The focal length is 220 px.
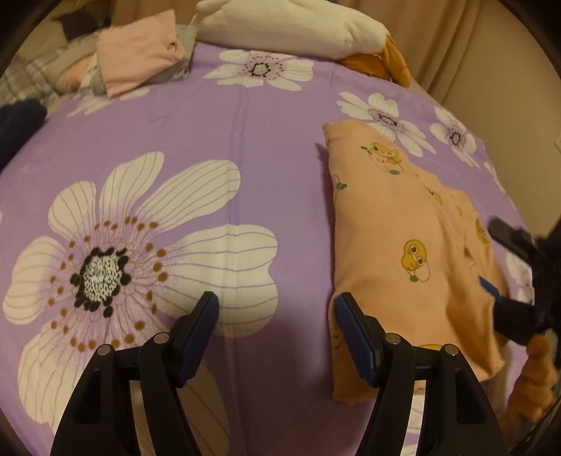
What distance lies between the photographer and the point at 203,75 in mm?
339

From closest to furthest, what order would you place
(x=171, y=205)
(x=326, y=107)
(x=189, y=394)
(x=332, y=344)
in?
(x=189, y=394) < (x=332, y=344) < (x=171, y=205) < (x=326, y=107)

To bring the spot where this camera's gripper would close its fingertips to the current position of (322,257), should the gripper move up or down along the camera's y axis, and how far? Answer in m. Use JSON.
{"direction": "up", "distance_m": 0.022}

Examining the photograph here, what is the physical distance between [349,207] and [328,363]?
9.8 centimetres

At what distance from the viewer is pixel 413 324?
10.2 centimetres

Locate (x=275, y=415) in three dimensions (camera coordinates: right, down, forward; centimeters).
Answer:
(-0.2, 8.9, 8.2)

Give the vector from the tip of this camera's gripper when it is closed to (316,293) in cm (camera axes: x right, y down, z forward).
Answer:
(2.2, -0.2, -0.4)

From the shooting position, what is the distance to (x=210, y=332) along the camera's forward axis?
9.5 cm

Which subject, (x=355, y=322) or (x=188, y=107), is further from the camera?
(x=188, y=107)

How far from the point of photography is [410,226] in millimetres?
127

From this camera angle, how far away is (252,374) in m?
0.093

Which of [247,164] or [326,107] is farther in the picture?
[326,107]

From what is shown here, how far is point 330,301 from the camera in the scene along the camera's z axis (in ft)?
0.411

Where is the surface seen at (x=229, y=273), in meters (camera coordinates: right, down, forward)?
(-0.030, 0.020, 0.122)

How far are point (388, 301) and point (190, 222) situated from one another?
134 mm

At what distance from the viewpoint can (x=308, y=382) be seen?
9.5 cm

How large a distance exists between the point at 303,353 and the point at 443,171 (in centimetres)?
38.6

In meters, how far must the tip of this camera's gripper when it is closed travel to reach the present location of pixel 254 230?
0.046

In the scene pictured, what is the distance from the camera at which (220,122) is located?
0.221m

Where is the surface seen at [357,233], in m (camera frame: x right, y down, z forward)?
(0.048, -0.003, 0.127)

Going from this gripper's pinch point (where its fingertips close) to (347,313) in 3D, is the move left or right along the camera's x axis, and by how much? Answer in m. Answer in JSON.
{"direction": "right", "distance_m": 0.032}

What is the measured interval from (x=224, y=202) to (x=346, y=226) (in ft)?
0.285

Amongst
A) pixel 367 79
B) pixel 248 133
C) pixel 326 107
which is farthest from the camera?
pixel 367 79

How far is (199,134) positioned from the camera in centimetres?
20.1

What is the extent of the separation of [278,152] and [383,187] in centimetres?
11.0

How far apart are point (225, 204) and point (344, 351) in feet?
0.407

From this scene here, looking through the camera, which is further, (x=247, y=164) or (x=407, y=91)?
(x=407, y=91)
